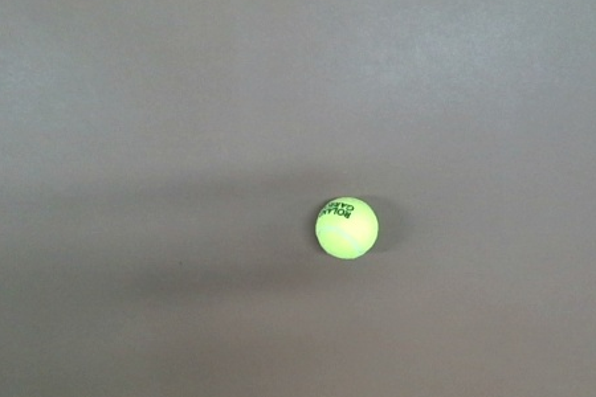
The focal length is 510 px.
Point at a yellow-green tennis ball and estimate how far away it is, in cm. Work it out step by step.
Pixel: (347, 222)
Endpoints: (315, 228), (378, 228)
Span in pixels = 378 - 315 = 63 px
True span: about 6.7 cm
Distance from the camera = focal length * true span / span in pixels = 510 * 6.7 / 63 = 54.2 cm
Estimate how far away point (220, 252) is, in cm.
61.1
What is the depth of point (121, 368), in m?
0.65
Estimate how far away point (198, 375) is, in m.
0.65
